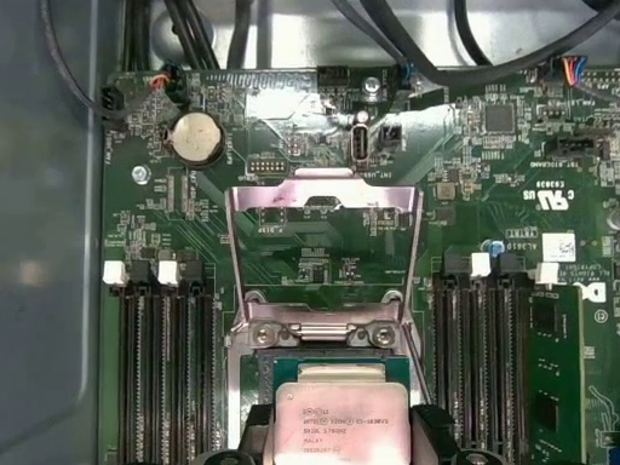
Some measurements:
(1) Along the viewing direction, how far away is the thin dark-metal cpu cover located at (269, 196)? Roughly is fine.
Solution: Approximately 15 centimetres
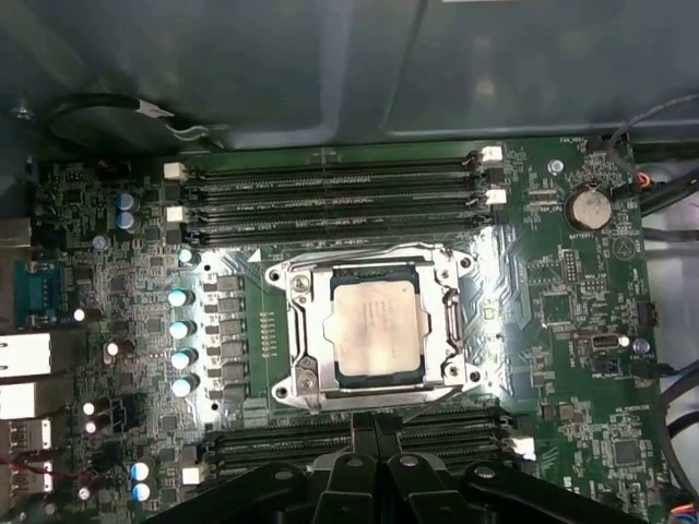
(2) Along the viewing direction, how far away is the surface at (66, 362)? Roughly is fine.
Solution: Approximately 19 centimetres
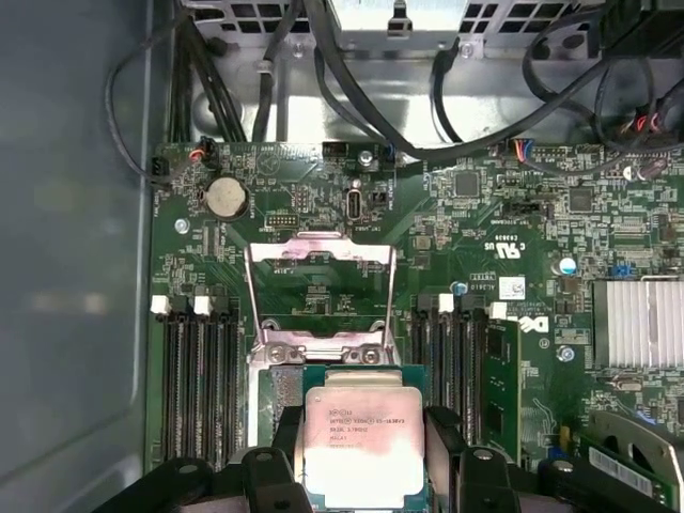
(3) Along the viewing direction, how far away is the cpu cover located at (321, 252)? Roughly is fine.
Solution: Approximately 22 centimetres
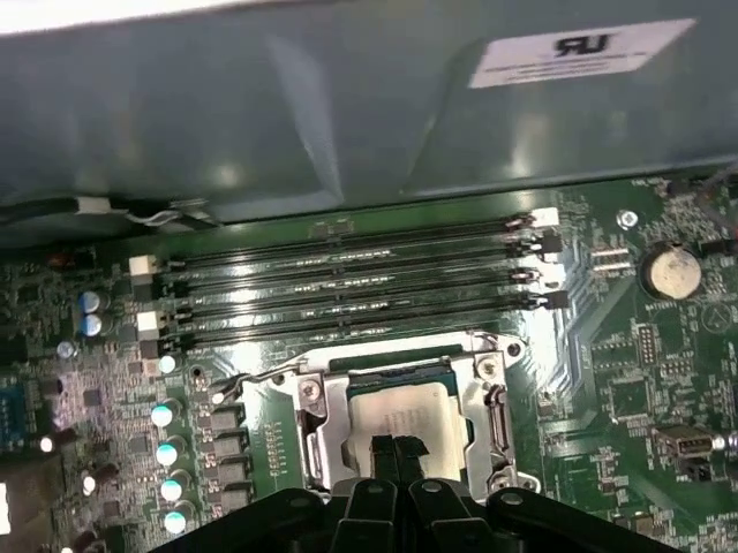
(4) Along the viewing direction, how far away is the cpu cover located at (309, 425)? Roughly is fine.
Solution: Approximately 18 centimetres
